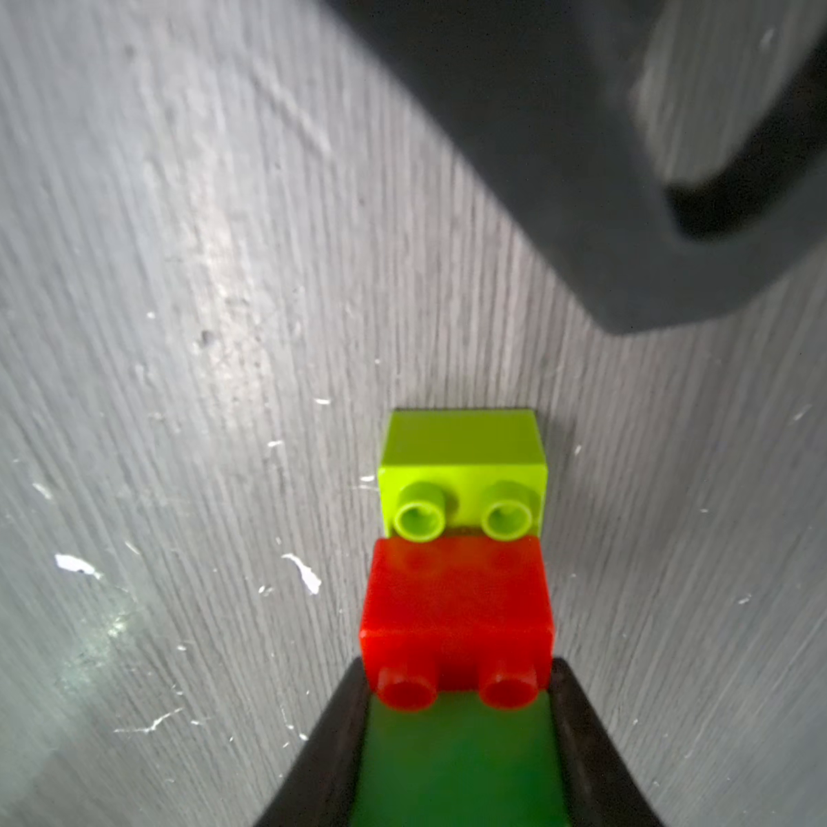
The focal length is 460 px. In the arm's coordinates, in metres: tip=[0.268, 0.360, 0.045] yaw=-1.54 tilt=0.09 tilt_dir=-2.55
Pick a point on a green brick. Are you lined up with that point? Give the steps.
Green brick: pixel (461, 762)
Where the gripper would land: (471, 551)
Error right in the picture ≈ -0.004 m
Error up in the picture ≈ 0.015 m (measured in the arm's xy plane; from this camera angle, the point appears below the landing spot)
Picture right, in the arm's axes = (cos(yaw), sin(yaw)) = (cos(-1.54), sin(-1.54)) = (0.031, -1.000)
Picture up, in the arm's axes = (-sin(yaw), cos(yaw)) = (1.000, 0.031)
Move = error right * picture right + error up * picture up = -0.004 * (0.031, -1.000) + 0.015 * (1.000, 0.031) = (0.015, 0.004) m
Goal = tip + move = (0.268, 0.360) + (0.015, 0.004) = (0.283, 0.364) m
Distance to move = sqrt(0.015^2 + 0.004^2) = 0.016 m
Lined up (within 0.02 m)? 0.016 < 0.02, so yes
